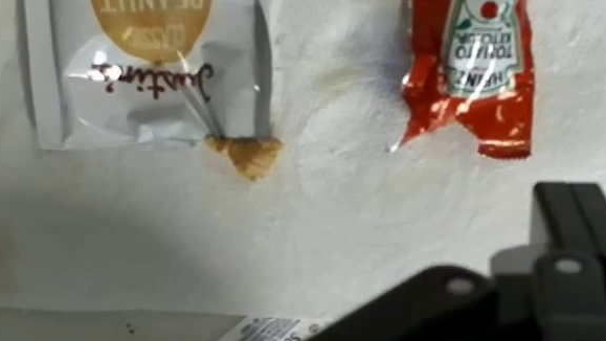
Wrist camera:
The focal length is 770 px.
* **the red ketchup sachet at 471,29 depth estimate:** 196 mm
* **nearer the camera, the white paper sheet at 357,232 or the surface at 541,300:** the surface at 541,300
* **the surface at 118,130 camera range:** 225 mm
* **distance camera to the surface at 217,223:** 240 mm
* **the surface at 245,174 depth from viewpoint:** 223 mm
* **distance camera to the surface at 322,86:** 220 mm
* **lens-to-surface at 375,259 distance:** 241 mm
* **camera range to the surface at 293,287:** 247 mm
